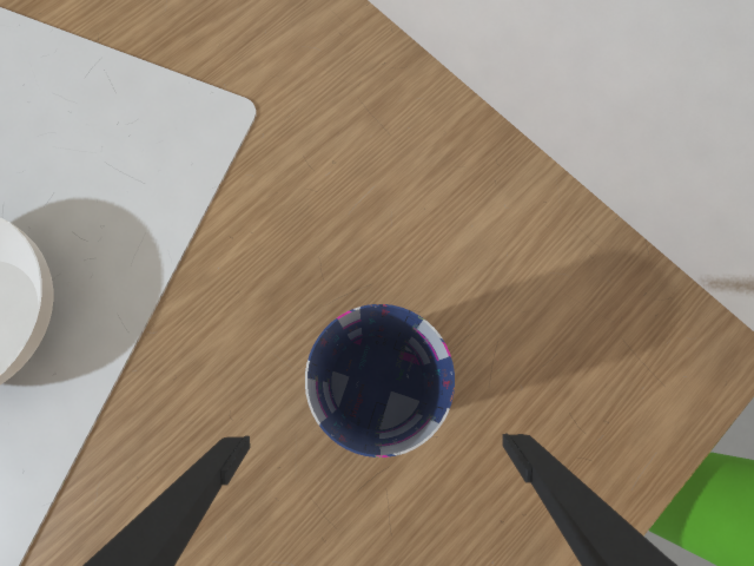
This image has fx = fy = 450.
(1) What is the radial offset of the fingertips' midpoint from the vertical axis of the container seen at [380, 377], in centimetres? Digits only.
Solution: 2
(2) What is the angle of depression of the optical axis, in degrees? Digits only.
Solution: 77
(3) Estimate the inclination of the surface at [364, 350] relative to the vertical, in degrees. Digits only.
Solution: 90
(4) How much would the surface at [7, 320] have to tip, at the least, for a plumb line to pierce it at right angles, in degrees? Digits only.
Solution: 0
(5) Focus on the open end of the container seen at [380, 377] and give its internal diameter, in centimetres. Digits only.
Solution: 7
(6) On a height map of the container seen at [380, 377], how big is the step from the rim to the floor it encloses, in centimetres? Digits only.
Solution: 11
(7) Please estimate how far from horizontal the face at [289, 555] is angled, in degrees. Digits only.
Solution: 0
